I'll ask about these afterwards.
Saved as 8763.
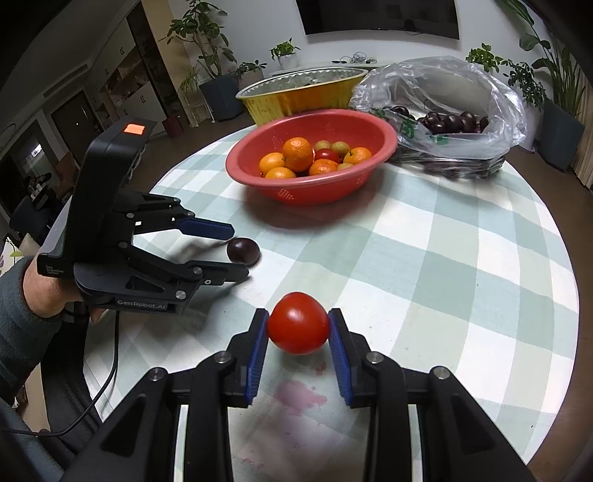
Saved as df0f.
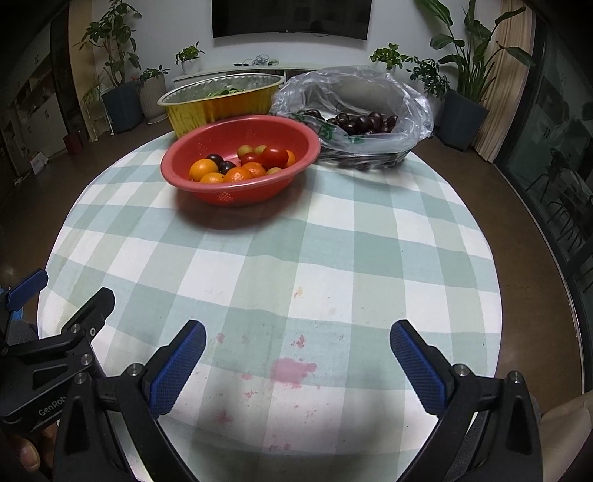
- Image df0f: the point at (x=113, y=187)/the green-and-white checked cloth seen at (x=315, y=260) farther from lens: point at (x=113, y=187)
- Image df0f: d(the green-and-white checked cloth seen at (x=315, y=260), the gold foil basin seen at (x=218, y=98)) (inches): 10.7
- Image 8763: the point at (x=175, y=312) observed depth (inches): 5.3
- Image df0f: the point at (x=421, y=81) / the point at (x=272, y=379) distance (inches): 85.2
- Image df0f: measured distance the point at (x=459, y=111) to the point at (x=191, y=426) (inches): 88.0
